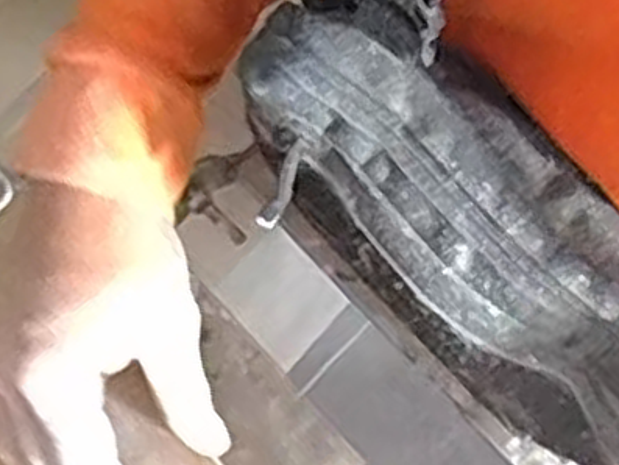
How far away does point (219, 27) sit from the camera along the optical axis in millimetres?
487

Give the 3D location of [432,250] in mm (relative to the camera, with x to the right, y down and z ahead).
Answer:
(45, 7, 398)

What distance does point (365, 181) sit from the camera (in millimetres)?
401

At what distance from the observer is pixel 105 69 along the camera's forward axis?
0.46 m

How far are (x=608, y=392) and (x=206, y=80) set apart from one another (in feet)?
0.74

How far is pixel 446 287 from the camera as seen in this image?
1.316ft

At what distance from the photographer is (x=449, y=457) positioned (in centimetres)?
267.6

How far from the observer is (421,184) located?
39.1 cm

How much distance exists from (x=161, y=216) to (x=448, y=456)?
2316 mm

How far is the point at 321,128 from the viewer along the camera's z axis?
1.306 ft

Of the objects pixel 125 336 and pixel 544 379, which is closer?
pixel 544 379

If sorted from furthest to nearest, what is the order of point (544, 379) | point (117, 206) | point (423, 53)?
point (117, 206) → point (544, 379) → point (423, 53)

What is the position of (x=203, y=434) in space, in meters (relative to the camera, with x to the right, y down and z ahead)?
(-0.046, 0.089, 0.491)

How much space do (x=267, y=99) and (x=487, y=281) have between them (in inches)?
4.08

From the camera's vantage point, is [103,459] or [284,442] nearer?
[103,459]

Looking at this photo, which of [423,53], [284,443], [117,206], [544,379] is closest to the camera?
[423,53]

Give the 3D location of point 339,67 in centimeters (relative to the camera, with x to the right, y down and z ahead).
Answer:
(1.0, -5.8, 38.4)

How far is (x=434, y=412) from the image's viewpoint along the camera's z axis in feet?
8.79

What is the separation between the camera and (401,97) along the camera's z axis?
0.38 m

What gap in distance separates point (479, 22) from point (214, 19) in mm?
132

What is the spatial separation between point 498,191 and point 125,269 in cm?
16.2

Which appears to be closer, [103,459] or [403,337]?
[103,459]

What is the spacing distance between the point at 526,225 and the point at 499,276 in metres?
0.02
